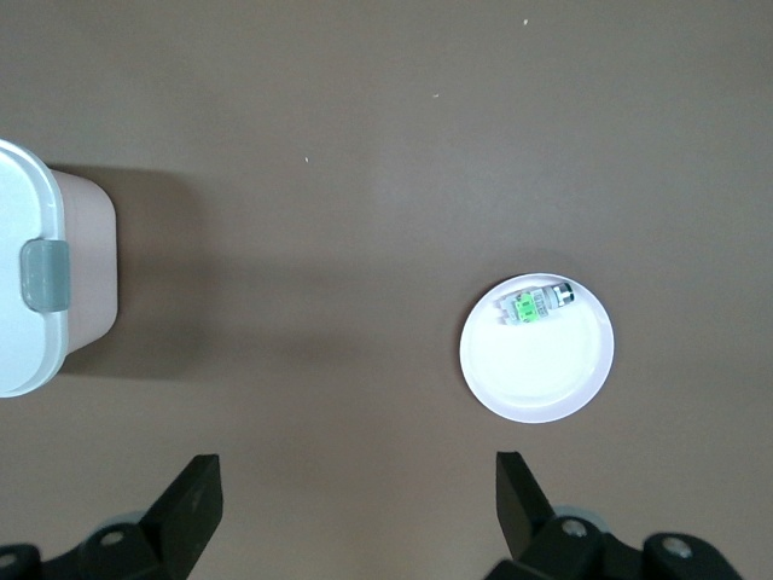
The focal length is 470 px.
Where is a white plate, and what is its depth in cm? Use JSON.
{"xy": [538, 371], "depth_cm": 57.8}
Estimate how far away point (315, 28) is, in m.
0.53
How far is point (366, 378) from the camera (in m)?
0.59
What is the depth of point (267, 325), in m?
0.58
